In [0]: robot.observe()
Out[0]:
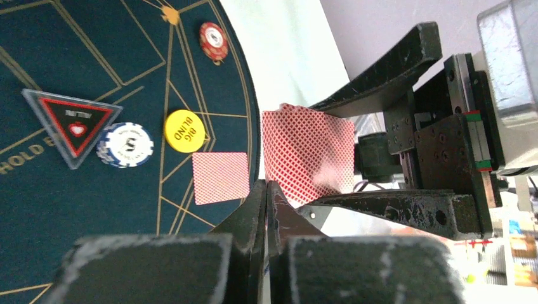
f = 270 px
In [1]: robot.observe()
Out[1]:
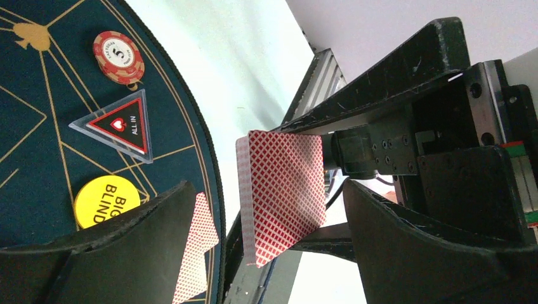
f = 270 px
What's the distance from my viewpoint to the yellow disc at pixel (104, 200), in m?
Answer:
~0.225 m.
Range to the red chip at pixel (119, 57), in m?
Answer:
~0.248 m.
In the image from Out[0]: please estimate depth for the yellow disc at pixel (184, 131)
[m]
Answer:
~0.316 m.
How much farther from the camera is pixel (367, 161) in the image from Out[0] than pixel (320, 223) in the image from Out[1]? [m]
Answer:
0.285 m.
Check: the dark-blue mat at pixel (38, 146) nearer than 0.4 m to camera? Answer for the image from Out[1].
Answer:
Yep.
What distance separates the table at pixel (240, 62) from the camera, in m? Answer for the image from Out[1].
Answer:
~0.401 m.
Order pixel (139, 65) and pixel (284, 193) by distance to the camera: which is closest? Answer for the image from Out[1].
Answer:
Pixel (284, 193).
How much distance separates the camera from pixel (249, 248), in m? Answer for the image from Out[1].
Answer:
~0.125 m.
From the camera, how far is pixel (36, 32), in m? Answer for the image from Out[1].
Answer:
~0.210 m.
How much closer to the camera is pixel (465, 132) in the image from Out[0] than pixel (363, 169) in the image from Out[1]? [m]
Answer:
0.260 m.
